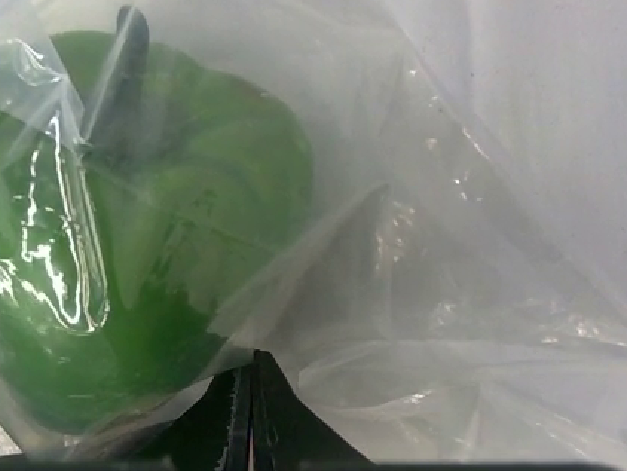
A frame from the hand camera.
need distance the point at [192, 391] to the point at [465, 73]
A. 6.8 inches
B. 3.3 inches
B.

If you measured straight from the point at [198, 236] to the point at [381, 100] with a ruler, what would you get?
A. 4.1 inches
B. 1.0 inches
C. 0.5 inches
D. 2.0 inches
D.

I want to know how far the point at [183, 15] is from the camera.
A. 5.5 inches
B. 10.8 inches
A.

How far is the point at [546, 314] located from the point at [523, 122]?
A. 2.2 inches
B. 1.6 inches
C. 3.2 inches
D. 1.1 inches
B.

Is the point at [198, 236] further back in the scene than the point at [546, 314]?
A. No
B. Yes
A.

